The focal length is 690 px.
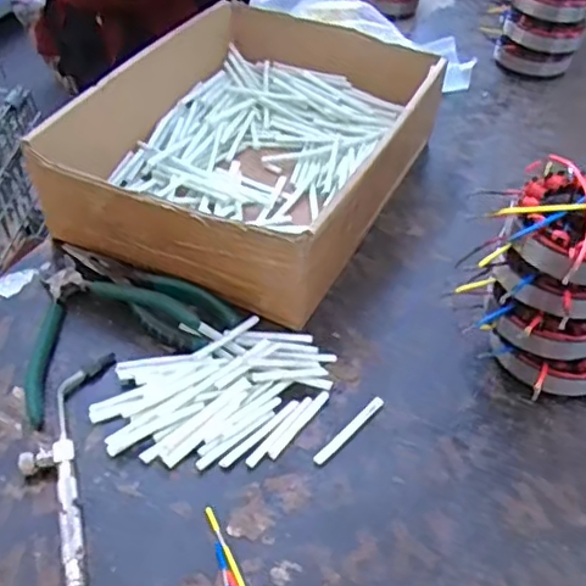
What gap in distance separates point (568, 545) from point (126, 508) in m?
0.260

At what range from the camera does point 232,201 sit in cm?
59.1

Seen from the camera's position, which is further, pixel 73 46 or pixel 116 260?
pixel 73 46

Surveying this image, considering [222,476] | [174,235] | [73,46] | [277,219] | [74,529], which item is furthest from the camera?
[73,46]

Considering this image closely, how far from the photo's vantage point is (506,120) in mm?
738

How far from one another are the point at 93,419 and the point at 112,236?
6.43 inches

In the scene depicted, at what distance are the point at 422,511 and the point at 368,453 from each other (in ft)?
0.159

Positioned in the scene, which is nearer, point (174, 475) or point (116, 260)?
point (174, 475)

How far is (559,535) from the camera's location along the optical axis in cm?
39.8

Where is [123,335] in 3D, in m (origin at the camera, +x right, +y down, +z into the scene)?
(-0.124, 0.031, 0.502)

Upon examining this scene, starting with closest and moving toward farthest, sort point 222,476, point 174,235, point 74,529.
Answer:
point 74,529 < point 222,476 < point 174,235

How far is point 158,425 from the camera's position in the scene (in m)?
0.436

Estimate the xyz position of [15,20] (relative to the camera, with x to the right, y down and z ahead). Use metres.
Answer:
(-0.448, -0.440, 1.131)

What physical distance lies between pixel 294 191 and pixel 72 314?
0.223m

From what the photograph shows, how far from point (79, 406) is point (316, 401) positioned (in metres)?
0.157

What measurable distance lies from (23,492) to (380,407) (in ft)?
0.752

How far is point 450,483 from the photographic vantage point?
1.389 ft

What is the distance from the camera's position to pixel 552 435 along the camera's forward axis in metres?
0.449

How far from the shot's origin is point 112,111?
58.5 centimetres

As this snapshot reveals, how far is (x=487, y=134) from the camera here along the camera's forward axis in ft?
2.334

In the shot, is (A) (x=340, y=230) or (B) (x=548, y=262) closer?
(B) (x=548, y=262)

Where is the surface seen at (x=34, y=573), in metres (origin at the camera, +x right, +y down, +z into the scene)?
(-0.141, 0.153, 0.370)

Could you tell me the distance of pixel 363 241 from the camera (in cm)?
58.4
